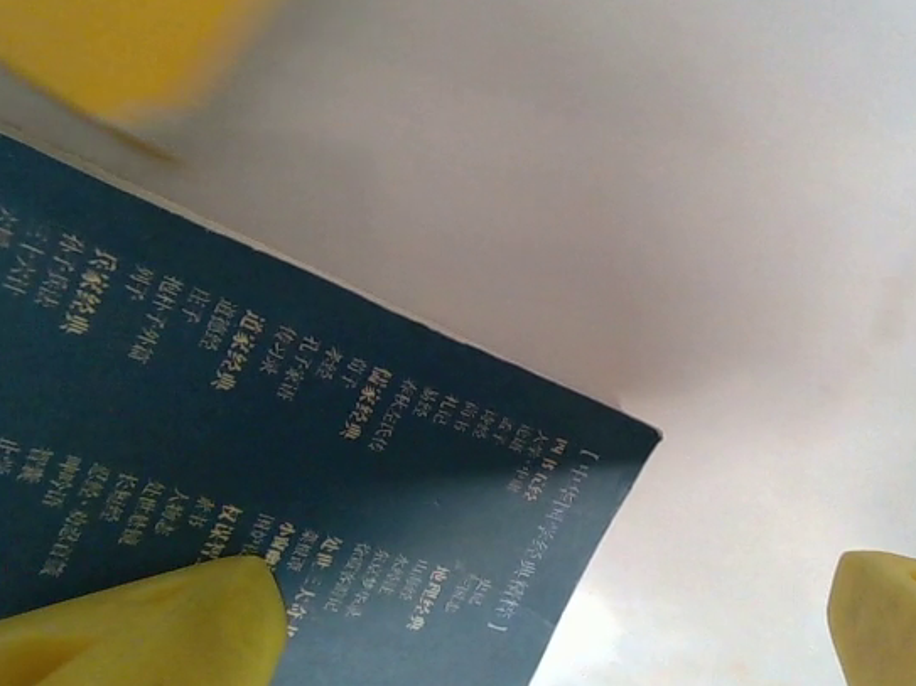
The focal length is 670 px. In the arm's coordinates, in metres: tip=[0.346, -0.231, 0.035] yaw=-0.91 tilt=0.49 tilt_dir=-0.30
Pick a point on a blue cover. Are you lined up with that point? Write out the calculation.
Blue cover: pixel (248, 494)
Going straight down, the gripper lands at: (521, 557)
Gap right in the picture ≈ -0.038 m
Gap up in the picture ≈ 0.017 m
Picture right, in the arm's axes = (cos(yaw), sin(yaw)) = (cos(-0.91), sin(-0.91)) = (0.614, -0.790)
Picture up, in the arm's axes = (-sin(yaw), cos(yaw)) = (0.790, 0.614)
Move = gap right · picture right + gap up · picture up = -0.038 · (0.614, -0.790) + 0.017 · (0.790, 0.614) = (-0.010, 0.040) m
Goal = tip + move = (0.346, -0.231) + (-0.010, 0.040) = (0.336, -0.191) m
Distance to move = √((-0.010)² + 0.040²) = 0.041 m
Lined up (within 0.02 m)? 0.041 ≥ 0.02, so no
